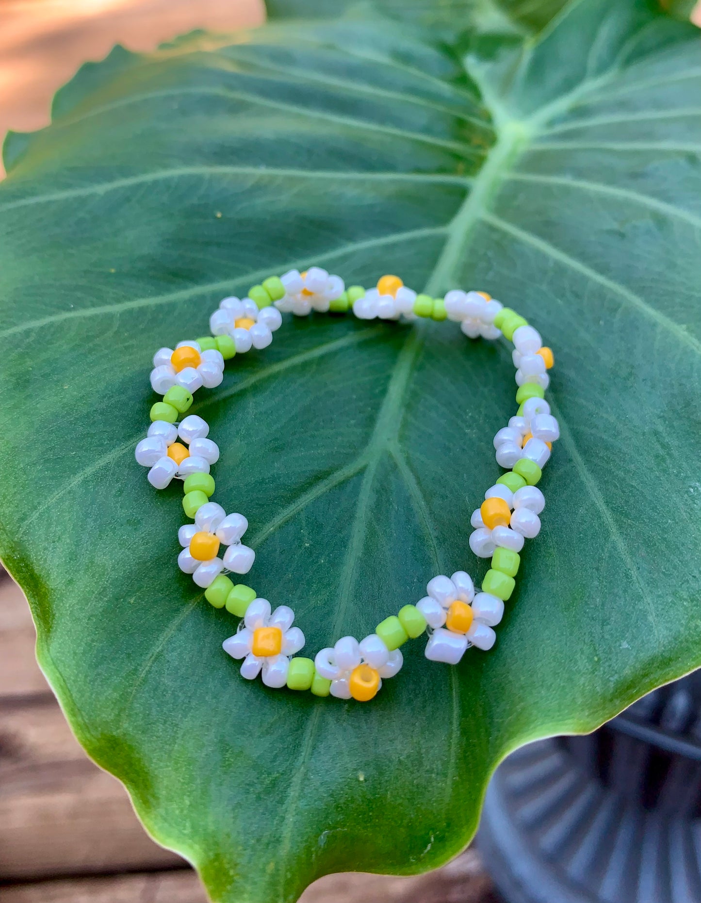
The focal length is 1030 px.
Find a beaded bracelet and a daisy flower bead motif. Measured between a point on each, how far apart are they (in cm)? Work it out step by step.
Beaded bracelet: pixel (219, 530), depth ≈ 13.2 cm
Daisy flower bead motif: pixel (266, 642), depth ≈ 12.4 cm
Difference in the image plane ≈ 1.5 cm
Depth difference = 13.2 - 12.4 = 0.8 cm
Total distance = √(difference in the image plane² + depth difference²) = √(1.5² + 0.8²) = 1.7 cm
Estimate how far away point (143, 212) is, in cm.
15.9
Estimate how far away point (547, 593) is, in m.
0.132
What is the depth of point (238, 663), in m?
0.128
